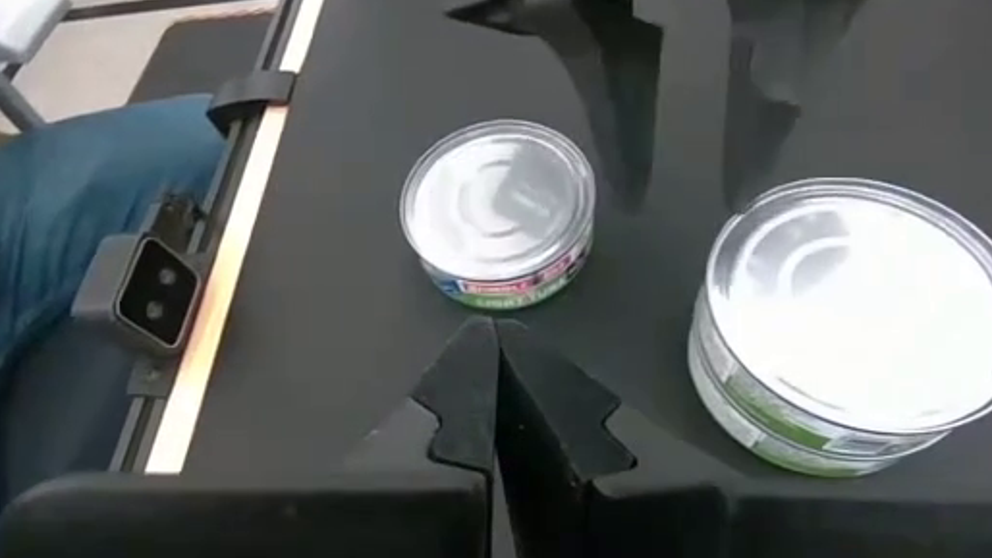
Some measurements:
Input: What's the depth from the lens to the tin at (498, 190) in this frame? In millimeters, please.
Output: 279 millimeters.
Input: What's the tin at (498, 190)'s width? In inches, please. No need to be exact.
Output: 3 inches.
